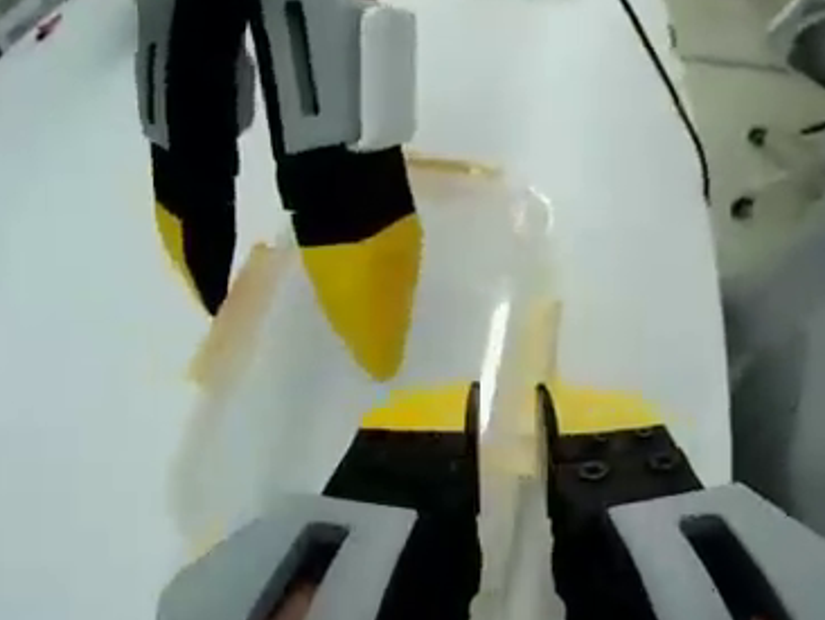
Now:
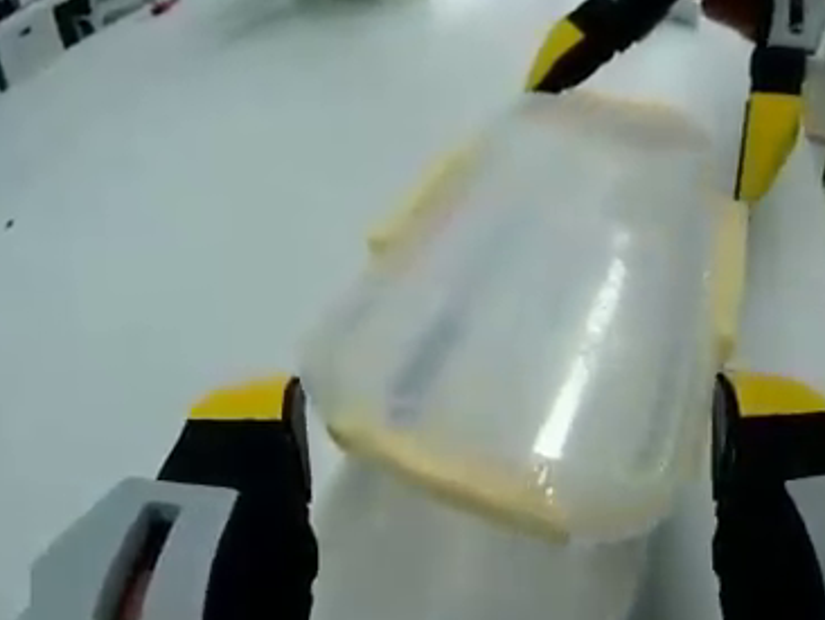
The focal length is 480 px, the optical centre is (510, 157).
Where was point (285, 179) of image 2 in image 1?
[147, 246]
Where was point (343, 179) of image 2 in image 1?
hidden
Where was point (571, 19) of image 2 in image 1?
moved
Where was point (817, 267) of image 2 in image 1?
[688, 300]
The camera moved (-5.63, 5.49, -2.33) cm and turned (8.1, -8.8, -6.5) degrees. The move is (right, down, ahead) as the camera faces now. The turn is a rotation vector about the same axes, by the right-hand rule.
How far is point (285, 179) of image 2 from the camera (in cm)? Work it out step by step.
In image 1: (147, 246)
Lens distortion: too large to triangulate
Depth ~ 29.2 cm
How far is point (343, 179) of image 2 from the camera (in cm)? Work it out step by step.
In image 1: hidden, so can't triangulate
Depth ~ 29.2 cm
